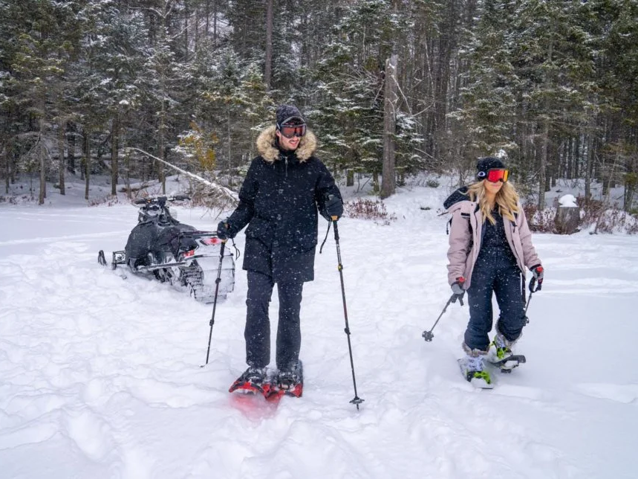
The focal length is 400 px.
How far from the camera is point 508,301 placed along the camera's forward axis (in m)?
3.34

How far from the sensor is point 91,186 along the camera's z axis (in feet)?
106

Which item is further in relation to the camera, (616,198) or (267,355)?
(616,198)

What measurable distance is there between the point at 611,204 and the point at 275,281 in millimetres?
22569

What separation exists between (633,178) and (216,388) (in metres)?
17.7

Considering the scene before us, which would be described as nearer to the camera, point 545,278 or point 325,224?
point 545,278

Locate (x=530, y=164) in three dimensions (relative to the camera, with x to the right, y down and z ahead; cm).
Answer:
(1153, -410, 2111)

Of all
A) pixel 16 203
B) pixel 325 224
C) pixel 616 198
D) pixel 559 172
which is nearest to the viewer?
pixel 325 224

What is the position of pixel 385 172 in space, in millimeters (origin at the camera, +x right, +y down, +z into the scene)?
(3142, -3139, 18510)

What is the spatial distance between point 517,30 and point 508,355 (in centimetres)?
2033

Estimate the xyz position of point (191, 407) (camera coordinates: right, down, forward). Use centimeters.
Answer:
(-91, 122, 294)

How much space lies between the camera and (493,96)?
1670 centimetres

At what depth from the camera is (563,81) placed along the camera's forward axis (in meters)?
17.8

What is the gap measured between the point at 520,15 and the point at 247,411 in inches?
785

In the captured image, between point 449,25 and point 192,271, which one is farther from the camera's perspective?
point 449,25

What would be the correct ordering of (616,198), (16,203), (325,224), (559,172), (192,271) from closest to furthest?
1. (192,271)
2. (325,224)
3. (616,198)
4. (16,203)
5. (559,172)

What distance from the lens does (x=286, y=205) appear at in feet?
10.6

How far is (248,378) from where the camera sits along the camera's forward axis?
3.18 m

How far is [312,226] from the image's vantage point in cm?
330

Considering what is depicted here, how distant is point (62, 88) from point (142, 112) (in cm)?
503

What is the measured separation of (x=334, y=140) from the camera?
61.7ft

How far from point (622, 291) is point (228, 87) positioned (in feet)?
62.6

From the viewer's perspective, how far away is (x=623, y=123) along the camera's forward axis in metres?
20.1
